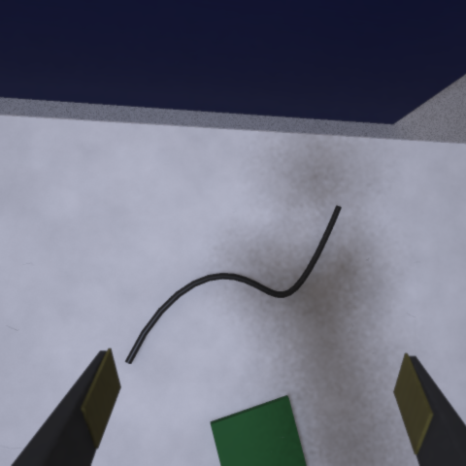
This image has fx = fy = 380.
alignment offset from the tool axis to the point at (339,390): Right 0.08 meters; down 0.25 meters.
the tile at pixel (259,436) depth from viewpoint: 0.37 meters.
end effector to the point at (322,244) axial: 0.26 meters.
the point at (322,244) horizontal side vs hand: Right.
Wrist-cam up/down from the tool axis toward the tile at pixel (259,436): Down.
